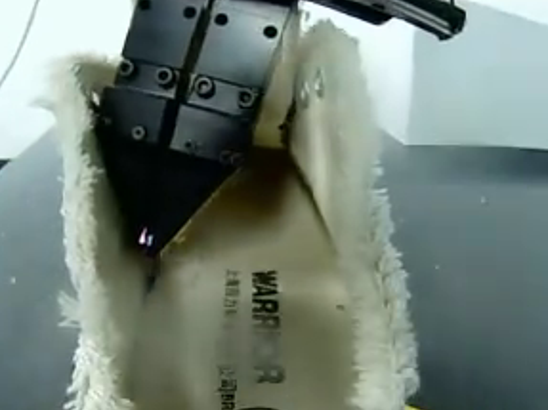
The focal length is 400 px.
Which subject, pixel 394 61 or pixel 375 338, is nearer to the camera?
pixel 375 338

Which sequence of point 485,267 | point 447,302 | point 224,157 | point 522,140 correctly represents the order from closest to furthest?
point 224,157, point 447,302, point 485,267, point 522,140

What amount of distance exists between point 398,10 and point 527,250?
0.162m

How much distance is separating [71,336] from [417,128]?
0.315m

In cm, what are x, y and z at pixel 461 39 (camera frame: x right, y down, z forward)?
(16.4, -15.3, 31.1)

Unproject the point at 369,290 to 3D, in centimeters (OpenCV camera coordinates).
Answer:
(2.2, 1.9, 8.9)

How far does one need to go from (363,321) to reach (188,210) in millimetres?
60

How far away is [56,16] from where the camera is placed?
1009 millimetres

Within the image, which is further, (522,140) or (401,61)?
(522,140)

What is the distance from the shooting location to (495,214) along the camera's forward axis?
0.773ft

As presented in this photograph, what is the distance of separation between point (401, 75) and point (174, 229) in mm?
292

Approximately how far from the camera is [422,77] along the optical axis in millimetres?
323

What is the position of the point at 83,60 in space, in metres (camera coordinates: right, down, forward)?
(-0.056, -0.046, 0.107)

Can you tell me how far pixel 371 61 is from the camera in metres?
0.392

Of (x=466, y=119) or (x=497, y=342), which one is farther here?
(x=466, y=119)

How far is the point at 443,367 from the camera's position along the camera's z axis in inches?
5.02

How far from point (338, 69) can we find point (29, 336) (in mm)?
149

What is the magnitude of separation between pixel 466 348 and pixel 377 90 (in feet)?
1.019

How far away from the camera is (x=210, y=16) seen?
0.106 m

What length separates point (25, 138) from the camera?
3.824 ft

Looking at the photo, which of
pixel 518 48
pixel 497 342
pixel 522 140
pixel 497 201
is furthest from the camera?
pixel 522 140

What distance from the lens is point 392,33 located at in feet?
1.119

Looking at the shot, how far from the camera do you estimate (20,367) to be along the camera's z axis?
0.400 ft
